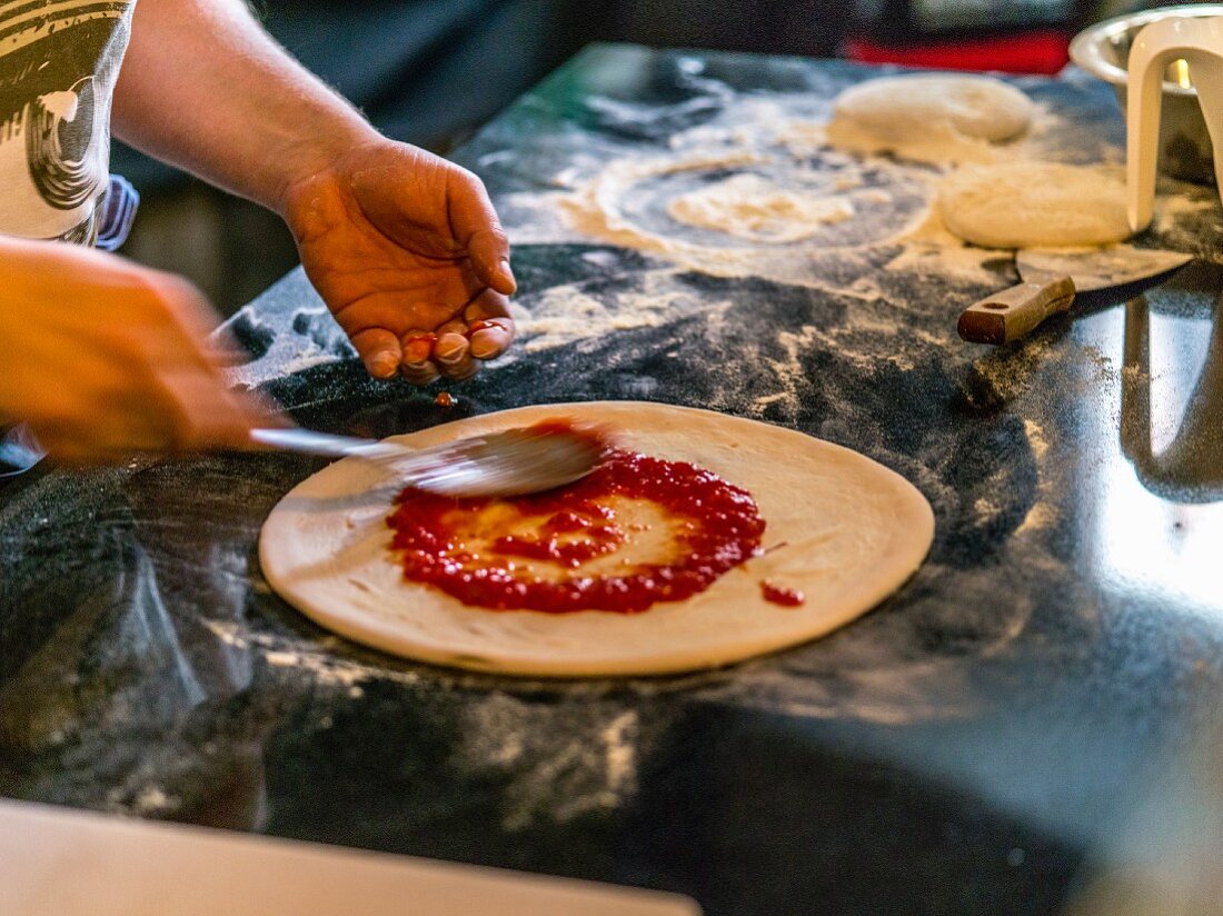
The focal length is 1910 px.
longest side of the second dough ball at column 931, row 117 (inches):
5.9
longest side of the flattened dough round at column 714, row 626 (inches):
12.2
